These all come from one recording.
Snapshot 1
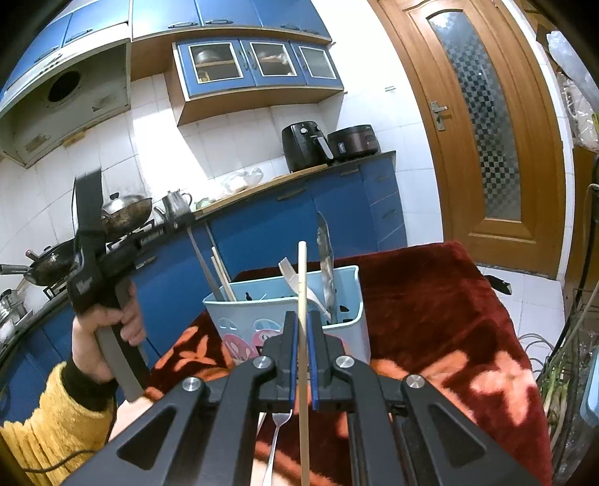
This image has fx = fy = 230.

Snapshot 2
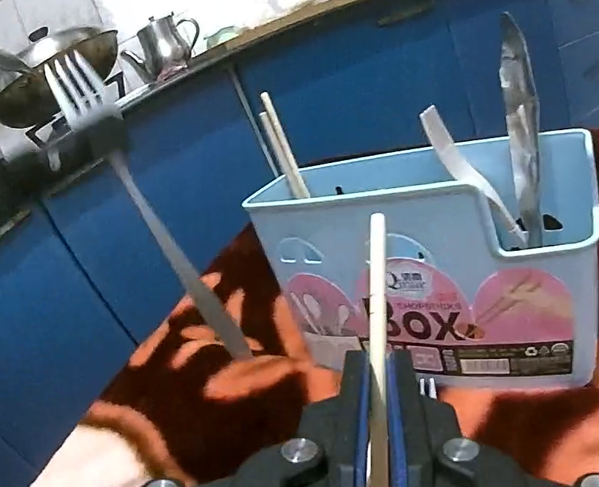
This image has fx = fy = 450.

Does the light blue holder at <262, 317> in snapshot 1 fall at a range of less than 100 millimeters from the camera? No
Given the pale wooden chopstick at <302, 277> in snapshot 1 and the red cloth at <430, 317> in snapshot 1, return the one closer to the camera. pale wooden chopstick
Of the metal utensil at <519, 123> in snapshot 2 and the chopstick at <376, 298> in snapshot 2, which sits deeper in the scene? metal utensil
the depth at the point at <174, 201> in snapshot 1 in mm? 984
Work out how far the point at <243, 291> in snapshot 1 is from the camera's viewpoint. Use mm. 315
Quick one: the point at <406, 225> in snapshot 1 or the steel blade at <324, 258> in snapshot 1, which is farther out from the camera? point at <406, 225> in snapshot 1
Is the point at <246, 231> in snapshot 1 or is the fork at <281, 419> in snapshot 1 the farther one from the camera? point at <246, 231> in snapshot 1
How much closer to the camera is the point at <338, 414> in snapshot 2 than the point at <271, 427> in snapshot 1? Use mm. 108
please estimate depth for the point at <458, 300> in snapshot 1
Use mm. 264
